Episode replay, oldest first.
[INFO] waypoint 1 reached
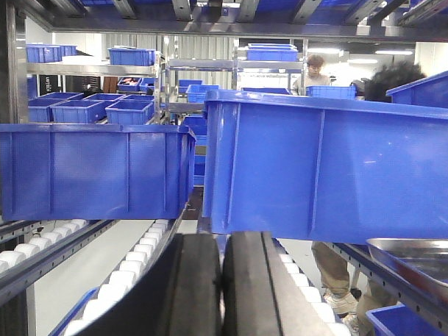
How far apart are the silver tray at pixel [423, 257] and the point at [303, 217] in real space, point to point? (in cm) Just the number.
14.0

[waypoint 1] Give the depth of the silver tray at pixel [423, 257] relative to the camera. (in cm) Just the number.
43.4

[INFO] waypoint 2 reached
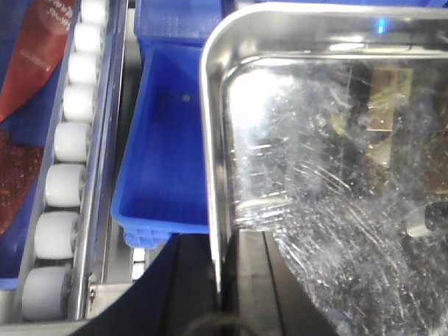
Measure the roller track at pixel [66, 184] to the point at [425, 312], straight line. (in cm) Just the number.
23.1

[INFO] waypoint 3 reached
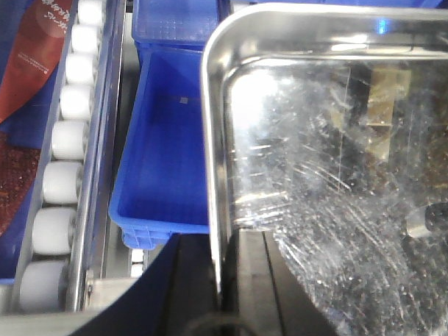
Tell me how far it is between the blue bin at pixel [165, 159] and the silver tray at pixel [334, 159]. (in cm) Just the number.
68.2

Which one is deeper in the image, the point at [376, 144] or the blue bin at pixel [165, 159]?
blue bin at pixel [165, 159]

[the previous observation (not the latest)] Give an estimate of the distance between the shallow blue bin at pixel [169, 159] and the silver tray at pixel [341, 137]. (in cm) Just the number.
66.6

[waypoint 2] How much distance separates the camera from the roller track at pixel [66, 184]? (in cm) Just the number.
26.1

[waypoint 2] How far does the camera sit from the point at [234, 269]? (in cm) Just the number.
9.8

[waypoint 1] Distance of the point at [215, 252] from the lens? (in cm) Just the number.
9.4

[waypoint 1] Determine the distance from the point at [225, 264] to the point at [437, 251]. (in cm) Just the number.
44.3

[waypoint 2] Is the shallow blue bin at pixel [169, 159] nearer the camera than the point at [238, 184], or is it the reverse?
point at [238, 184]

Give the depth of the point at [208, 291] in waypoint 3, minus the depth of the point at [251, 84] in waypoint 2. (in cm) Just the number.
-7.4

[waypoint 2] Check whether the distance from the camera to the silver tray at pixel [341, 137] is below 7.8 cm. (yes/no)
no

